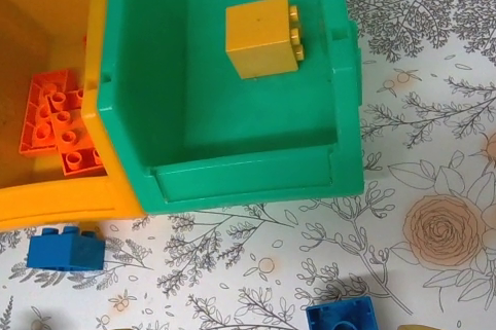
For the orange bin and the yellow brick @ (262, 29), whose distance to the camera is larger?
orange bin
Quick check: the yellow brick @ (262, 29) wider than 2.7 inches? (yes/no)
No
